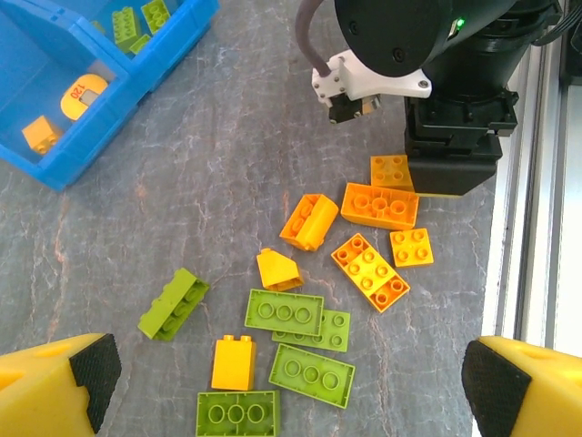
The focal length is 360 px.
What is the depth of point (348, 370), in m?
0.282
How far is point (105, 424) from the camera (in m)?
0.315
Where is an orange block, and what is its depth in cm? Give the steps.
Location: (234, 361)
Endpoints: (214, 361), (254, 364)
Apparent size = √((254 − 214)² + (364 − 361)²) = 40 px
Actual size ≈ 3.5 cm
Depth = focal length × actual size / apparent size = 360 × 3.5 / 40 = 31.5 cm
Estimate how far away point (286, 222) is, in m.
0.334
